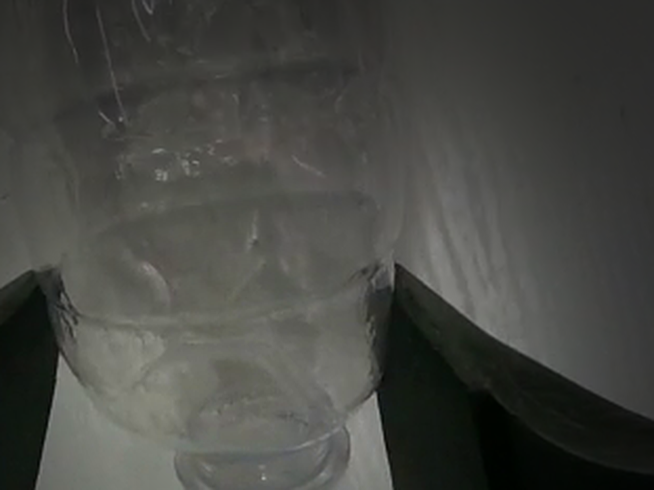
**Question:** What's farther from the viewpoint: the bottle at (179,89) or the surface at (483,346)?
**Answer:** The bottle at (179,89)

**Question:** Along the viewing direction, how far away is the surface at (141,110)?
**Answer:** 12.7 centimeters

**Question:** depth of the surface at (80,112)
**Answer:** 12.9 centimeters

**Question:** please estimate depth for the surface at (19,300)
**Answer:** 12.1 centimeters

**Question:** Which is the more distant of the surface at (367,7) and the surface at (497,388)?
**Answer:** The surface at (367,7)

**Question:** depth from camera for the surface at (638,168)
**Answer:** 16.1 centimeters

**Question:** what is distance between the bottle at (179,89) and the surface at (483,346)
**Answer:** 6.0 centimeters

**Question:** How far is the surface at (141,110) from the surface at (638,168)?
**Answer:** 9.4 centimeters

